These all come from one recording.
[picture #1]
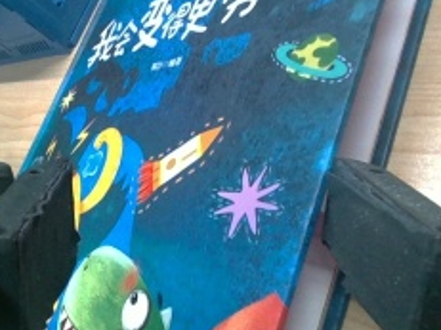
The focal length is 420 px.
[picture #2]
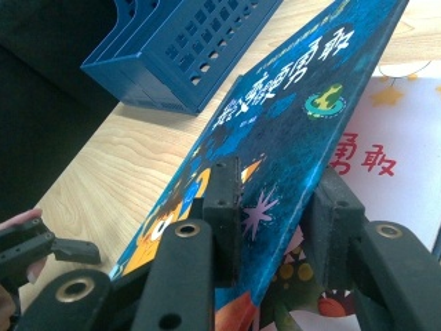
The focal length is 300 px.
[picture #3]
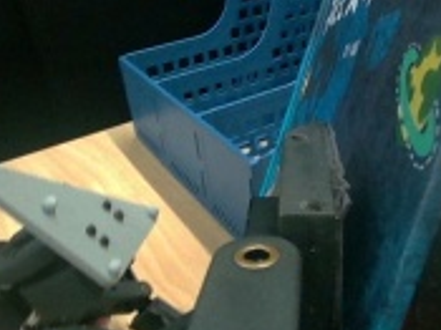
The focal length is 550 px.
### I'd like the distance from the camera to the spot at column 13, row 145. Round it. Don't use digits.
one hundred twenty-eight centimetres

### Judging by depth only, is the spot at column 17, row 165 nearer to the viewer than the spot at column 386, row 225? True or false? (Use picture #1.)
false

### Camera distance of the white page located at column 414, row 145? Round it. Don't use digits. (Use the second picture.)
sixteen centimetres

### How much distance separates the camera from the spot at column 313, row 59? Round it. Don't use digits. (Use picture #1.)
twelve centimetres

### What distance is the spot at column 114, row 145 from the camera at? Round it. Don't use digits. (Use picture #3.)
fifty-eight centimetres

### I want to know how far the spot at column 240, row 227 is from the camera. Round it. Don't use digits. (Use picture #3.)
forty-one centimetres

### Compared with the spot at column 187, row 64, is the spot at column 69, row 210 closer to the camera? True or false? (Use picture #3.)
true

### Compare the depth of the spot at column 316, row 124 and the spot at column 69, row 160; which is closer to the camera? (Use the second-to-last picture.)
the spot at column 316, row 124

